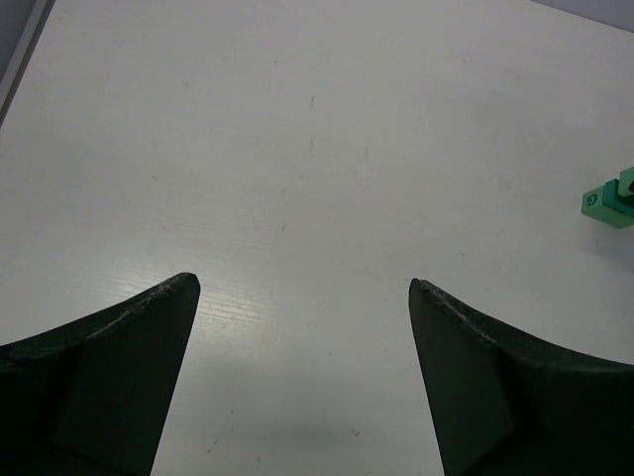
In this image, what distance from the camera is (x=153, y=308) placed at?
4.38 inches

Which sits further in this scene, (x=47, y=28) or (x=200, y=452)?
(x=47, y=28)

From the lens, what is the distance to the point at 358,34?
0.488 m

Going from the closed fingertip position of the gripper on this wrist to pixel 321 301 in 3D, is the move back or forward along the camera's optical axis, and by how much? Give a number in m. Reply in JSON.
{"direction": "forward", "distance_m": 0.243}

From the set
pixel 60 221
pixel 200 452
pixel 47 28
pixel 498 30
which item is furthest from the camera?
pixel 498 30

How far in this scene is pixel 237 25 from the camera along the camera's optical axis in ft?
1.491

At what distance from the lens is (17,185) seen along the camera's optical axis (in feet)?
1.186

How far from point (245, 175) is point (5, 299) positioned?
0.243m

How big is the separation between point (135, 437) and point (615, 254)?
0.571 meters

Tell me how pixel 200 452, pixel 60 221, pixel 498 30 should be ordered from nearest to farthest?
1. pixel 200 452
2. pixel 60 221
3. pixel 498 30

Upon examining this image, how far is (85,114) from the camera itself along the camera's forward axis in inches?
15.42

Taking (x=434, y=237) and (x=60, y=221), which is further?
(x=434, y=237)

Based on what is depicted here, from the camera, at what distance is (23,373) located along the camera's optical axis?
63 millimetres

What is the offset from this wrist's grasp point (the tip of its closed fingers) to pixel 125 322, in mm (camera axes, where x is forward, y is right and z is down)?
(-54, -41, 3)

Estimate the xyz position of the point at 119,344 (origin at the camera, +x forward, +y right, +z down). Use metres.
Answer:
(0.093, -0.047, 0.025)

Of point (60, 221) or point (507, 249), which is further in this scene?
point (507, 249)

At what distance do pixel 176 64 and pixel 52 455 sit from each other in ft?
1.433

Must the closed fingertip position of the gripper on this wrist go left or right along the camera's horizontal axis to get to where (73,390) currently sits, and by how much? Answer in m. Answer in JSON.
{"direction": "left", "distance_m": 0.042}

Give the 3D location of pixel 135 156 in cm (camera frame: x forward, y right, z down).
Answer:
(39.1, -18.4, -8.7)

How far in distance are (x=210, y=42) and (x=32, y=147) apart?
21.7cm

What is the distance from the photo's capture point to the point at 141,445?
105mm

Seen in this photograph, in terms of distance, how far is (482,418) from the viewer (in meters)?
0.083

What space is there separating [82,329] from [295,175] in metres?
0.346

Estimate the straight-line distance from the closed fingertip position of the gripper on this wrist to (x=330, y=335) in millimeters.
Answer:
250

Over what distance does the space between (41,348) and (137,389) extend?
33 millimetres

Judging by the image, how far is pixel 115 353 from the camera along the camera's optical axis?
0.091 m

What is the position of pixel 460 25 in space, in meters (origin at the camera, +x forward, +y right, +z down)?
(0.528, 0.196, -0.296)
